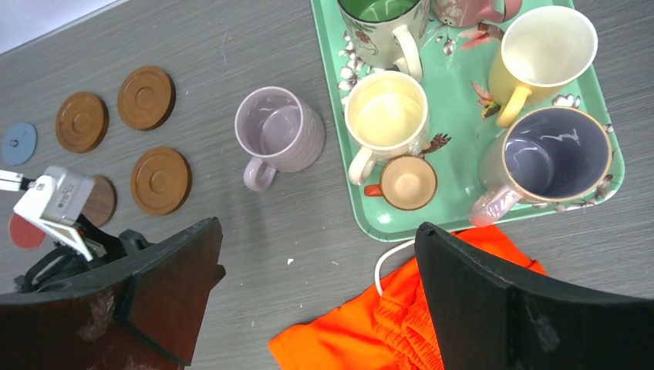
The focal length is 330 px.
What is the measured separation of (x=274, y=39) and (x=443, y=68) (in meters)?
0.255

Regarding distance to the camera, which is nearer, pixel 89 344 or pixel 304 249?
pixel 89 344

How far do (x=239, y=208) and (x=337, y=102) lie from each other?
0.692 feet

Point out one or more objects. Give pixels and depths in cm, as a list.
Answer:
- teal tray (463, 176): 42.0 cm
- cream mug (384, 109): 44.6 cm

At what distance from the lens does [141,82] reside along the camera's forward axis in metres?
0.558

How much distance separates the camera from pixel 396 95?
17.26 inches

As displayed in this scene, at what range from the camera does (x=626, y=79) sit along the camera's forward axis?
385 millimetres

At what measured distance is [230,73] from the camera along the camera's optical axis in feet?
1.723

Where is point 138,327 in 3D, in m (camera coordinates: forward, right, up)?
(0.083, -0.046, -0.035)

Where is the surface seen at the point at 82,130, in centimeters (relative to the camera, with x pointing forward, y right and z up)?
(58.5, -42.5, 10.4)

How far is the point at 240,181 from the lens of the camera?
19.81 inches

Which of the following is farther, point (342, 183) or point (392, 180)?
point (342, 183)

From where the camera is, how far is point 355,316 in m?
0.430

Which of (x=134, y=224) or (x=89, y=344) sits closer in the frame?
(x=89, y=344)

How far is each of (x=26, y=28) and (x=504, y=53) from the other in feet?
2.711

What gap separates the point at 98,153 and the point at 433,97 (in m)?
0.560

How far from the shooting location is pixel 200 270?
0.125m

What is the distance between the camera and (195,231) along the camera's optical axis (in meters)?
0.127
